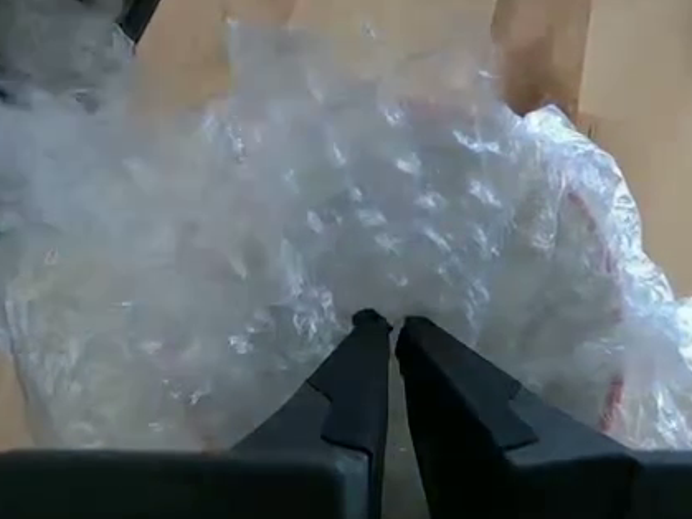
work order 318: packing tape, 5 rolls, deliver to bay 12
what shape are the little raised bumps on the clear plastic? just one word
round
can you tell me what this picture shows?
a black two-fingered gripper is reaching over a crumpled sheet of clear bubble wrap on a wooden surface.
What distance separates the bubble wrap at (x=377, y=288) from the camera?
The picture puts the bubble wrap at (x=377, y=288) at a depth of 5.3 in.
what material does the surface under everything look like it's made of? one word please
wood
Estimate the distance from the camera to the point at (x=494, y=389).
The point at (x=494, y=389) lies at roughly 2.9 in from the camera.
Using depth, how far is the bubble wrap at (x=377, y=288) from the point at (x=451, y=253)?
Taking depth into account, the bubble wrap at (x=377, y=288) and the point at (x=451, y=253) are 0.8 in apart.
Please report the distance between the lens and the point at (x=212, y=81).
The point at (x=212, y=81) sits 6.5 in from the camera.
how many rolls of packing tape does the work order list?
the work order lists 5 rolls of packing tape.
